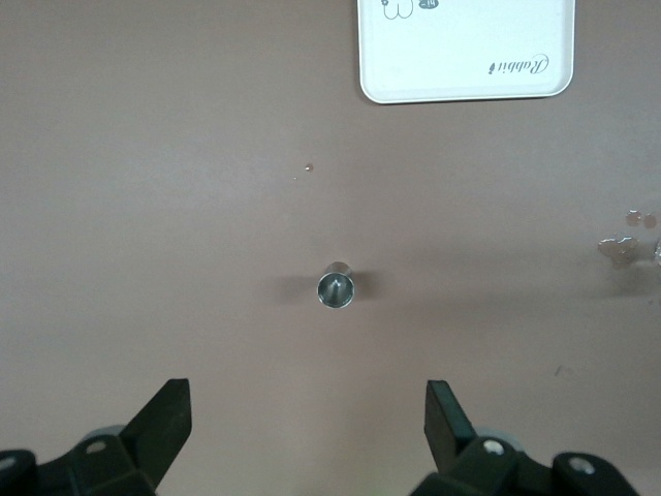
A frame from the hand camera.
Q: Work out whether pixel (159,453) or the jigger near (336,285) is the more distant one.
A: The jigger near (336,285) sits farther back.
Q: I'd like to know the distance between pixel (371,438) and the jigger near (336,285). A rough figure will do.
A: Best guess: 303 millimetres.
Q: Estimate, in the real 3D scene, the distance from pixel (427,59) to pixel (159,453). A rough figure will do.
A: approx 605 millimetres
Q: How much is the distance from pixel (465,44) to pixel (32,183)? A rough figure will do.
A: Around 691 millimetres.
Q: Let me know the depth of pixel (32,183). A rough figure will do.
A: I'd estimate 618 millimetres.
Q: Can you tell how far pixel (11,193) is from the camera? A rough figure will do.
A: It's roughly 621 millimetres from the lens.
